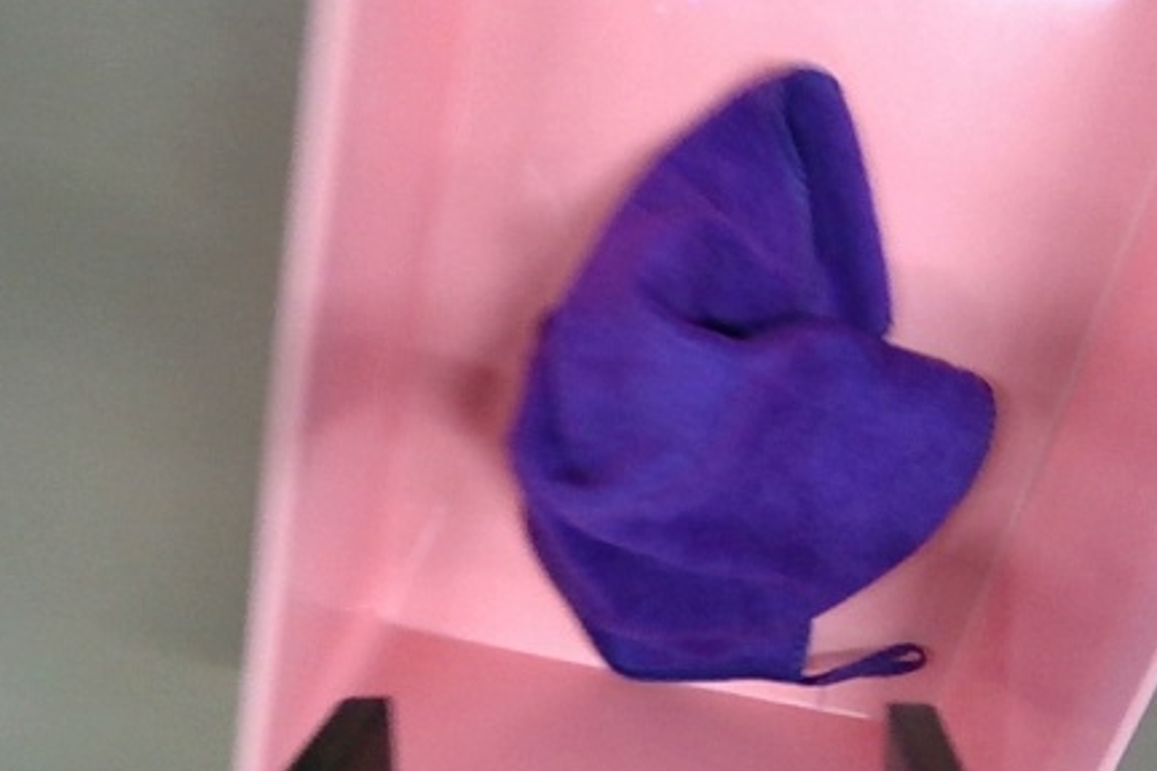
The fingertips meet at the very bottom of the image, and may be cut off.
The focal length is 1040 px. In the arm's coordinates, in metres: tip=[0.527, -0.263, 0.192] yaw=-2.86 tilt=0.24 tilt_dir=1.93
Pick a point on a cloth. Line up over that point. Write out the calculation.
Cloth: pixel (727, 426)
Spot straight below the gripper: (662, 404)
Offset right in the image: about 0.018 m
Offset up in the image: about -0.008 m
Image right, in the arm's axes = (cos(yaw), sin(yaw)) = (cos(-2.86), sin(-2.86)) = (-0.961, -0.278)
Image up, in the arm's axes = (-sin(yaw), cos(yaw)) = (0.278, -0.961)
Move = offset right * image right + offset up * image up = 0.018 * (-0.961, -0.278) + (-0.008) * (0.278, -0.961) = (-0.020, 0.003) m
Target = tip + move = (0.527, -0.263) + (-0.020, 0.003) = (0.507, -0.260) m
Length of the move = sqrt((-0.020)^2 + 0.003^2) = 0.02022 m
Already lined up (within 0.02 m)? 0.02022 >= 0.02, so no
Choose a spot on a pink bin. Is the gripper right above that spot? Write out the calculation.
Pink bin: pixel (309, 258)
Spot straight below the gripper: (662, 404)
Offset right in the image: about -0.079 m
Offset up in the image: about 0.054 m
Image right, in the arm's axes = (cos(yaw), sin(yaw)) = (cos(-2.86), sin(-2.86)) = (-0.961, -0.278)
Image up, in the arm's axes = (-sin(yaw), cos(yaw)) = (0.278, -0.961)
Move = offset right * image right + offset up * image up = -0.079 * (-0.961, -0.278) + 0.054 * (0.278, -0.961) = (0.091, -0.030) m
Target = tip + move = (0.527, -0.263) + (0.091, -0.030) = (0.618, -0.293) m
Length of the move = sqrt(0.091^2 + (-0.030)^2) = 0.096 m
Lined up (within 0.02 m)? 0.096 >= 0.02, so no
